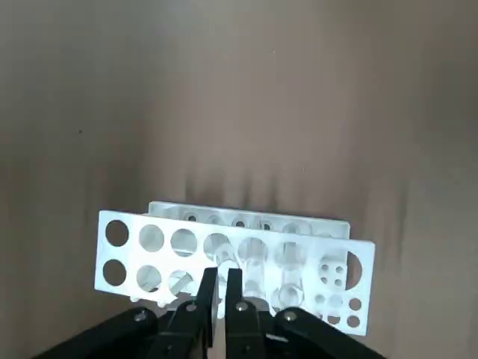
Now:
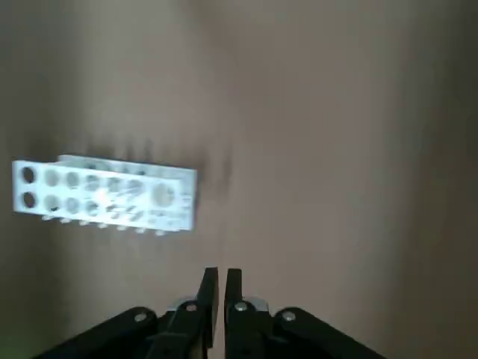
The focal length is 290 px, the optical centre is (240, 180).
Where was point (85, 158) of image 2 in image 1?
[182, 206]
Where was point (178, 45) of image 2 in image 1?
[321, 44]
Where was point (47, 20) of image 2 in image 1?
[145, 29]
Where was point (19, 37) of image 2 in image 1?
[110, 54]
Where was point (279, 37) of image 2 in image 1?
out of view
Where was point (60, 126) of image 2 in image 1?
[151, 162]
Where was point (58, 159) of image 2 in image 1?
[149, 209]
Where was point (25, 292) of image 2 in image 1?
out of view
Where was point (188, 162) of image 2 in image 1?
[336, 210]
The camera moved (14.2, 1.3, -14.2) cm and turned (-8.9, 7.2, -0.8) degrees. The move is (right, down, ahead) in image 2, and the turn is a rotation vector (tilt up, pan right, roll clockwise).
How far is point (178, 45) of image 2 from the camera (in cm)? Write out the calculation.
Match in image 1: (321, 44)
Lens distortion: small
Without the rotation = (321, 44) rotated by (8.9, -7.2, 0.8) degrees = (291, -10)
Parallax in x = 291 - 178 = 113 px
Pixels from centre = 291 - 240 = 51 px
Depth = (focal length * move right - pixels from centre * move ahead) / parallax = (290 * 14.2 - 51 * (-14.2)) / 113 = (4118 - (-724.2)) / 113 = 4842.2 / 113 = 42.9 cm
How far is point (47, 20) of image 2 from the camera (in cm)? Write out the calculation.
Match in image 1: (145, 29)
Lens distortion: small
Without the rotation = (145, 29) rotated by (8.9, -7.2, 0.8) degrees = (93, -47)
Parallax in y = -47 - 20 = -67 px
Pixels from centre = -47 - 180 = -227 px
Depth = (focal length * move down - pixels from centre * move ahead) / parallax = (290 * 1.3 - (-227) * (-14.2)) / (-67) = (377 - 3223.4) / (-67) = -2846.4 / (-67) = 42.5 cm
